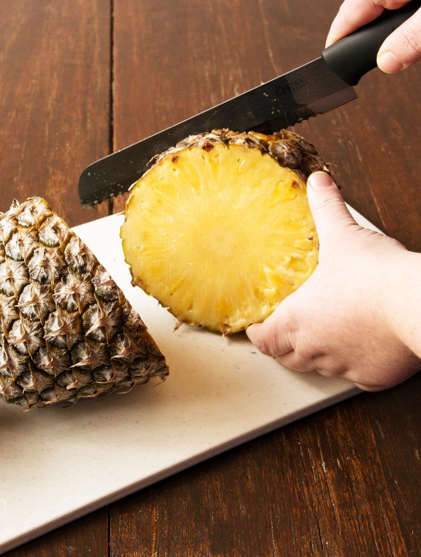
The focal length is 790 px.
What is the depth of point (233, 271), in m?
0.451
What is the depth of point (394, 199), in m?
0.573
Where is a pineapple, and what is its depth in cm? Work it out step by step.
Position in the image: (224, 226)
Edges: (162, 305), (296, 134)
Apparent size = sqrt((296 - 162)^2 + (305 - 134)^2) = 217 px
Physical size: about 12.2 cm
Distance = focal length * physical size / apparent size = 790 * 12.2 / 217 = 44.4 cm
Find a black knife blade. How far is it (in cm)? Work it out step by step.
Position in the image: (228, 114)
Edges: (79, 185), (340, 78)
Apparent size = sqrt((340 - 79)^2 + (185 - 78)^2) = 282 px
Physical size: about 17.4 cm
Distance = focal length * physical size / apparent size = 790 * 17.4 / 282 = 48.7 cm
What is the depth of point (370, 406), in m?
0.454
